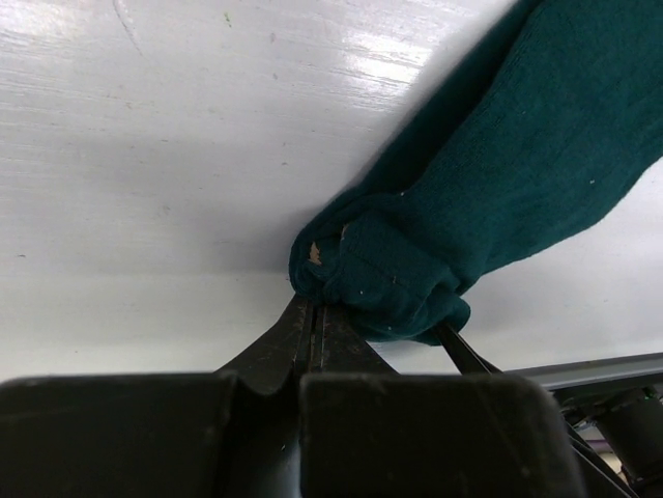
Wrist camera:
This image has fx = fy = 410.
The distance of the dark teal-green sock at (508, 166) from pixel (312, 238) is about 6.8 centimeters.
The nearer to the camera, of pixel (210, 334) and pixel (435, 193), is pixel (435, 193).
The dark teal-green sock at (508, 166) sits 12.9 centimeters from the camera.
